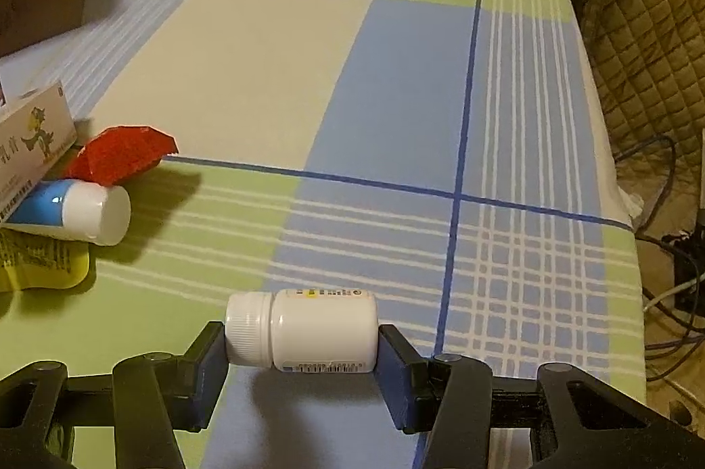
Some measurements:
* **grip width for the small white pill bottle:** 23 millimetres
* **the small white pill bottle longest dimension:** 41 millimetres
